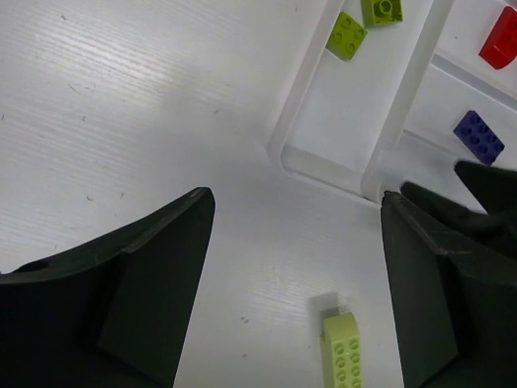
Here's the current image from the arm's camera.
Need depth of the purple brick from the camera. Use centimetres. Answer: 42.4 centimetres
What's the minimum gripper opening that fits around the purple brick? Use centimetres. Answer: 3.1 centimetres
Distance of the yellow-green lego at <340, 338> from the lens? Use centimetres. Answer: 38.7 centimetres
